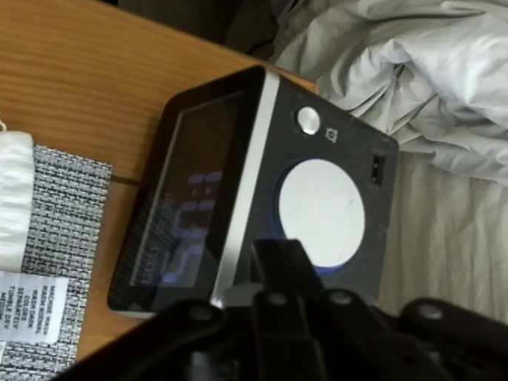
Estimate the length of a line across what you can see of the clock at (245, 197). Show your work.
Actual span: about 10.0 cm
Edges: (141, 182), (389, 220)
Span in the image = sqrt((389 - 141)^2 + (220 - 182)^2) = 251 px
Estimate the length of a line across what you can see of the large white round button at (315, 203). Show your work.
Actual span: about 3.9 cm
Edges: (287, 174), (358, 247)
Span in the image = sqrt((358 - 287)^2 + (247 - 174)^2) = 102 px
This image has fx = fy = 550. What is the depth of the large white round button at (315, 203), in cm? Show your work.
Distance from the camera = focal length * actual span / span in the image = 550 * 3.9 / 102 = 21.0 cm
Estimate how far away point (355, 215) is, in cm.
20.2
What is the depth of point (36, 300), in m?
0.206
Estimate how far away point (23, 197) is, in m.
0.213
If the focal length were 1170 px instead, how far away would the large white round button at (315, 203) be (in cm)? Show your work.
Distance from the camera = focal length * actual span / span in the image = 1170 * 3.9 / 102 = 44.7 cm
